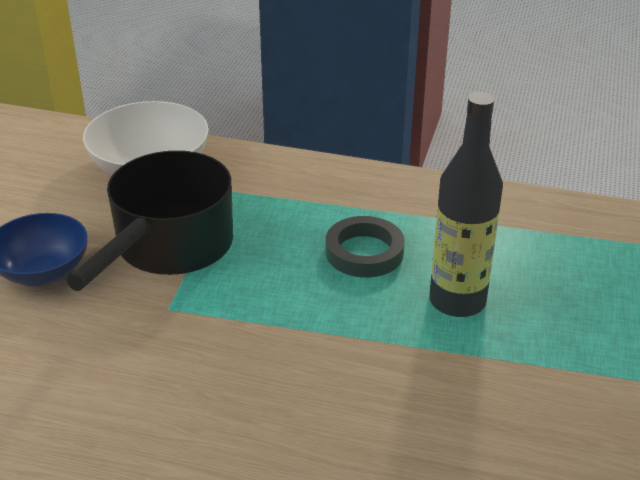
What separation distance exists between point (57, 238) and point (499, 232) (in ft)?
2.07

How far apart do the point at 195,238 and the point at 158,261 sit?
2.43 inches

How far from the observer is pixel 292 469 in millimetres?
1065

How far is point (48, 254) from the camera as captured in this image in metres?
1.36

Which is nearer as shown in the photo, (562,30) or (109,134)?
(109,134)

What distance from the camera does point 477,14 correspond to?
417.1 centimetres

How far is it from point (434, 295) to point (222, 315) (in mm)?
277

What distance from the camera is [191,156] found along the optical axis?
140.4 centimetres

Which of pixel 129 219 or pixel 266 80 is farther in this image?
pixel 266 80

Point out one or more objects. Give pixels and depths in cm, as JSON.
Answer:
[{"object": "pot", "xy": [166, 197], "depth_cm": 144.6}, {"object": "bowl", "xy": [41, 248], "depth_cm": 136.5}]

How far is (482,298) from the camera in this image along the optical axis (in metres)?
1.26

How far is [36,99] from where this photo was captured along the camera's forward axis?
2194 millimetres

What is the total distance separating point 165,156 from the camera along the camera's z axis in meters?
1.41

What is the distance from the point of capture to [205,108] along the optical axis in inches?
138.77

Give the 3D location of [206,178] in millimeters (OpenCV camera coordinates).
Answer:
(-165, -90, 1416)

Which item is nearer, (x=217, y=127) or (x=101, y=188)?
(x=101, y=188)

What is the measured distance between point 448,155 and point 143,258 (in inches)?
82.39

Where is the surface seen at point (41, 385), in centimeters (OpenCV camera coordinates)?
(-33.3, 17.4, 116.5)
